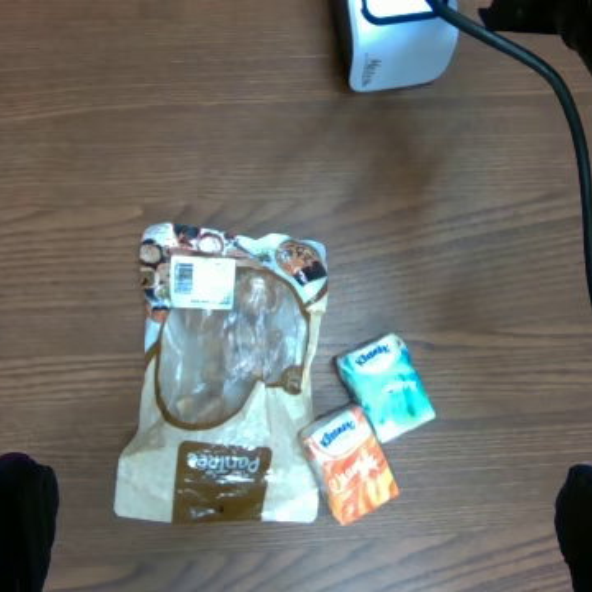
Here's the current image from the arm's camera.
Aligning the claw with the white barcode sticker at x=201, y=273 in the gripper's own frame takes 8.0cm to the left and 9.2cm down.
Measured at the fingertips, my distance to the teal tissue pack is 32.3cm.
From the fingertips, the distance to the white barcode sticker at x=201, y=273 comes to 32.9cm.
